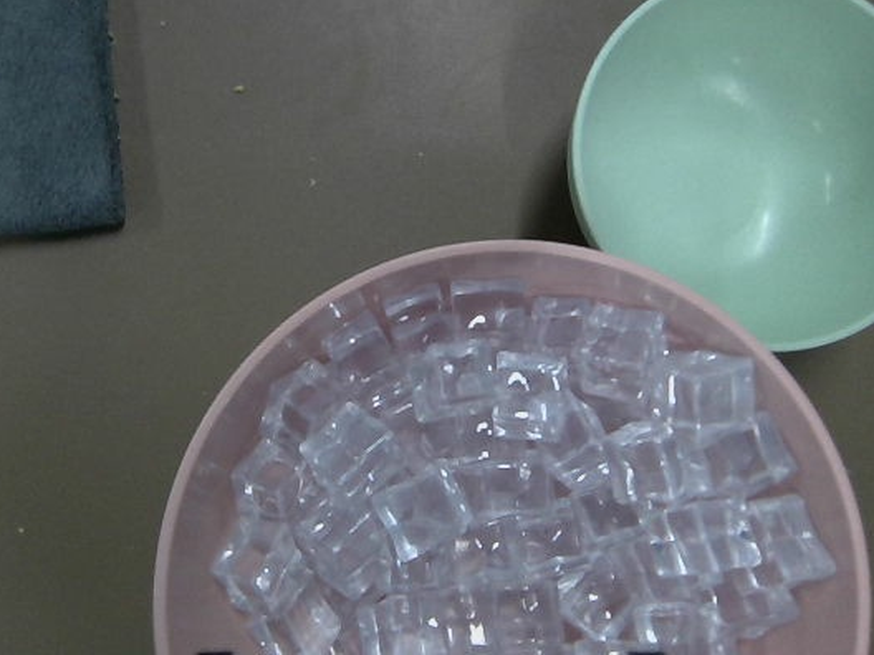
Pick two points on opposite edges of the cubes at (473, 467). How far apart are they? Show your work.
Actual span ~ 17.0 cm
Endpoints: (234, 467), (795, 467)
Span in pixels = 795 - 234 = 561 px
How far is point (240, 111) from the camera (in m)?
0.318
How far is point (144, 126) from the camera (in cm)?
31.7
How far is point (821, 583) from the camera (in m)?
0.225
